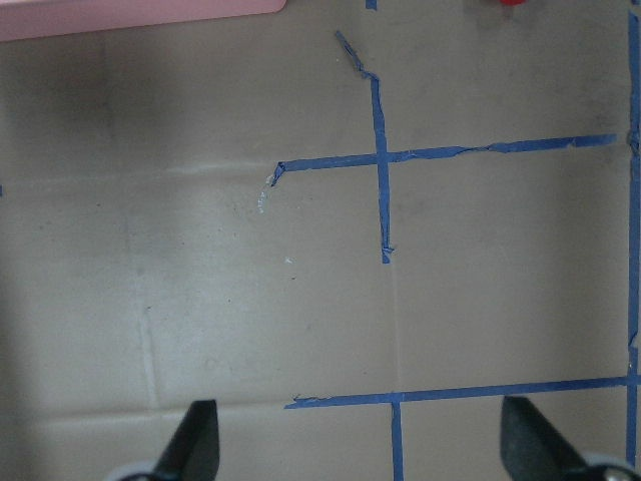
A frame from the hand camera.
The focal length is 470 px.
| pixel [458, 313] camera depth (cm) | 46 |
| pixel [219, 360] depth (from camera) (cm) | 47 |
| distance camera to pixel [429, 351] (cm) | 47 |
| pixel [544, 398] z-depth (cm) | 47 |
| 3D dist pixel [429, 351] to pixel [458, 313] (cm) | 5 |
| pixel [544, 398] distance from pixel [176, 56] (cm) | 49 |
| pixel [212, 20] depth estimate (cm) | 43 |
